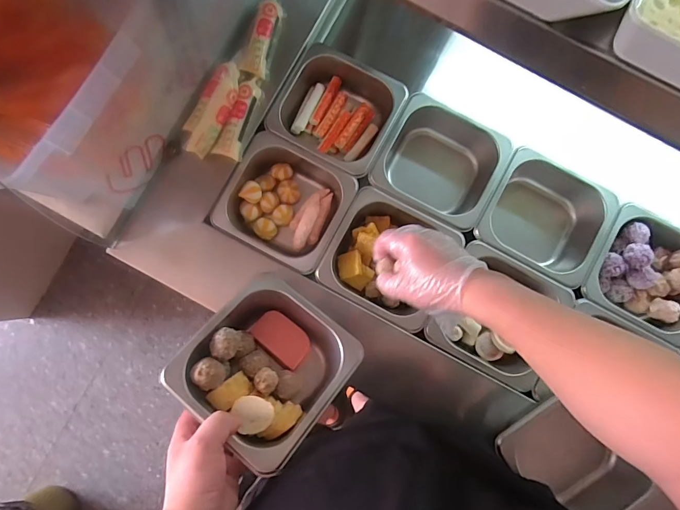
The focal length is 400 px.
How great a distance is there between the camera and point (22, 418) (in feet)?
4.142

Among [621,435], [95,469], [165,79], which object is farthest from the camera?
[95,469]

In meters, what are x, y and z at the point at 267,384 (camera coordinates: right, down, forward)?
(-0.081, 0.144, 0.446)

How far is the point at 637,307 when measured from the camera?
63.6cm

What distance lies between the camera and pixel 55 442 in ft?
4.178

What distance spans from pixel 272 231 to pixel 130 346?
95.2 cm

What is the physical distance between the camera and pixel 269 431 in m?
0.439

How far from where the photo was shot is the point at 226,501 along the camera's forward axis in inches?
15.26

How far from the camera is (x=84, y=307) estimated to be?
52.10 inches

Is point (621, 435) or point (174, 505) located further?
point (174, 505)

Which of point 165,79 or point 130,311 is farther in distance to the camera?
point 130,311

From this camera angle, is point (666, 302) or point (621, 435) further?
point (666, 302)

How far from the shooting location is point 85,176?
1.795 ft

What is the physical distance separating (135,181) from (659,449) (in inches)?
24.98

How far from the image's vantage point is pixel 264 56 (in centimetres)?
58.7

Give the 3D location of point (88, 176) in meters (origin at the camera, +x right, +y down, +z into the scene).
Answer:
(-0.350, -0.109, 0.549)

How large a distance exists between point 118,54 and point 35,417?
1318 mm

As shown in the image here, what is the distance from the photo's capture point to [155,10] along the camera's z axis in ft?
1.908

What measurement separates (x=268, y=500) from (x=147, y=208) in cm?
42.6

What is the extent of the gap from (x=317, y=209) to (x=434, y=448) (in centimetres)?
37.1

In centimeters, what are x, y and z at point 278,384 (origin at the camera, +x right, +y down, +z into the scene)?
(-7.1, 14.8, 45.7)

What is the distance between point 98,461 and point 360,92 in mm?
1365

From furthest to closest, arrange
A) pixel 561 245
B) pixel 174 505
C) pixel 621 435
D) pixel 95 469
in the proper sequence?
1. pixel 95 469
2. pixel 561 245
3. pixel 174 505
4. pixel 621 435
